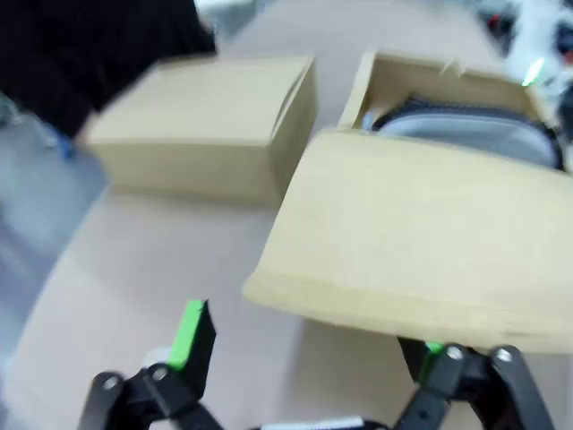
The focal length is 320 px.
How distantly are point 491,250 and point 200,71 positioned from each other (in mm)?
383

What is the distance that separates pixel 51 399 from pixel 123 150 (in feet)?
0.945

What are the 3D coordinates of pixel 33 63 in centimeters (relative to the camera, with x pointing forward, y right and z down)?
(34.3, -38.5, -23.9)

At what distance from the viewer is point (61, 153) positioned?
1609mm

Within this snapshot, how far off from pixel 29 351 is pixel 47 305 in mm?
64

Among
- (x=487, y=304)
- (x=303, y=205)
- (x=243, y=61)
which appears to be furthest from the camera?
(x=243, y=61)

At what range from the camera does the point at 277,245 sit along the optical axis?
18.5 centimetres

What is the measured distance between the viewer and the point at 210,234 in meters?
0.336

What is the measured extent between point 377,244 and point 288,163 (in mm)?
187

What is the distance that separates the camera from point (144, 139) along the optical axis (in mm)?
310

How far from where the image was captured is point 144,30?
483mm

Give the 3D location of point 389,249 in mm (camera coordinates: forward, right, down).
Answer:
(173, 57, 16)

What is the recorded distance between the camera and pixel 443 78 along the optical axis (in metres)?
0.342

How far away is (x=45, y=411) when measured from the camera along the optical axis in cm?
22.6

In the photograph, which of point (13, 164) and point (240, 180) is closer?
point (240, 180)

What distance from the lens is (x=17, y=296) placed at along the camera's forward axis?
1062 mm

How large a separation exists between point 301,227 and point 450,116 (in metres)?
0.180

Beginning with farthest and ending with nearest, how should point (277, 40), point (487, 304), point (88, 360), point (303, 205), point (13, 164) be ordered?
point (13, 164) > point (277, 40) > point (88, 360) > point (303, 205) > point (487, 304)

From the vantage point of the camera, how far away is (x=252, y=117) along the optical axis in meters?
0.302

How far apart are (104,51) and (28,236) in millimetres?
1324

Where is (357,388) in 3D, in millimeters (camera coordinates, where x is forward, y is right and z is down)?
(228, 56, 133)

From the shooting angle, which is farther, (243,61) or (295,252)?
(243,61)

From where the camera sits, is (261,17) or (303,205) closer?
(303,205)
